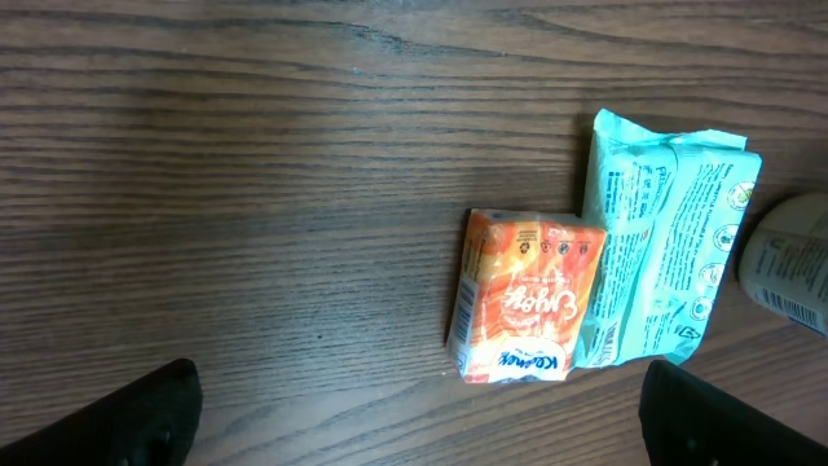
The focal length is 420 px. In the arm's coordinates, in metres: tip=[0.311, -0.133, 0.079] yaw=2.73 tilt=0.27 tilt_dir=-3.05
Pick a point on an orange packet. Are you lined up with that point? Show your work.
Orange packet: at (531, 251)
Going straight down, the gripper lands at: (362, 249)
Error right in the image ~ 0.063 m
Error up in the image ~ 0.003 m
Image right, in the arm's axes = (cos(yaw), sin(yaw)) = (cos(2.73), sin(2.73)) = (-0.916, 0.400)
Image up, in the arm's axes = (-sin(yaw), cos(yaw)) = (-0.400, -0.916)
Move = error right * image right + error up * image up = 0.063 * (-0.916, 0.400) + 0.003 * (-0.400, -0.916) = (-0.059, 0.022) m
Target = tip + move = (0.311, -0.133) + (-0.059, 0.022) = (0.252, -0.111) m
Distance to move = sqrt((-0.059)**2 + 0.022**2) = 0.063 m
Lined up (within 0.02 m)? 0.063 >= 0.02, so no
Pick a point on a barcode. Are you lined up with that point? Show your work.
Barcode: at (467, 293)
Going straight down, the gripper lands at: (362, 249)
Error right in the image ~ 0.042 m
Error up in the image ~ -0.018 m
Image right, in the arm's axes = (cos(yaw), sin(yaw)) = (cos(2.73), sin(2.73)) = (-0.916, 0.400)
Image up, in the arm's axes = (-sin(yaw), cos(yaw)) = (-0.400, -0.916)
Move = error right * image right + error up * image up = 0.042 * (-0.916, 0.400) + (-0.018) * (-0.400, -0.916) = (-0.031, 0.033) m
Target = tip + move = (0.311, -0.133) + (-0.031, 0.033) = (0.280, -0.100) m
Distance to move = sqrt((-0.031)**2 + 0.033**2) = 0.045 m
Lined up (within 0.02 m)? 0.045 >= 0.02, so no
